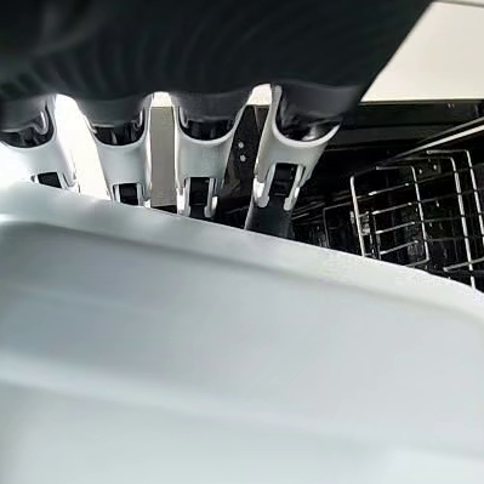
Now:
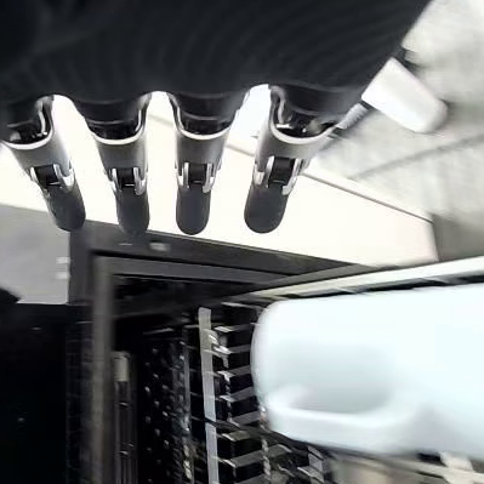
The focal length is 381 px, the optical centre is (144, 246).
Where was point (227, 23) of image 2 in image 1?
on the gripper
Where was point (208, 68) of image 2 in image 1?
on the gripper
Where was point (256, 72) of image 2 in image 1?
on the gripper
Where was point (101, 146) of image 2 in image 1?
on the gripper
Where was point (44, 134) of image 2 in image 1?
on the gripper
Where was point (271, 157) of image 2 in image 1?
on the gripper
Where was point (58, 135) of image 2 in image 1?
on the gripper
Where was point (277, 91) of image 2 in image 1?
on the gripper
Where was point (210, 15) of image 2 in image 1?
on the gripper
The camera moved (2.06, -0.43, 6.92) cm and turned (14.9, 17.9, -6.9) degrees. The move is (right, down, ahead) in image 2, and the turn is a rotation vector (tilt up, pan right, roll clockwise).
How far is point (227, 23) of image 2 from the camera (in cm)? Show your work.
Same point in image 1: it moves with the camera, so can't triangulate
Depth ≈ 5.5 cm
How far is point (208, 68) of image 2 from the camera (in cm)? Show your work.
Same point in image 1: it moves with the camera, so can't triangulate
Depth ≈ 6.3 cm
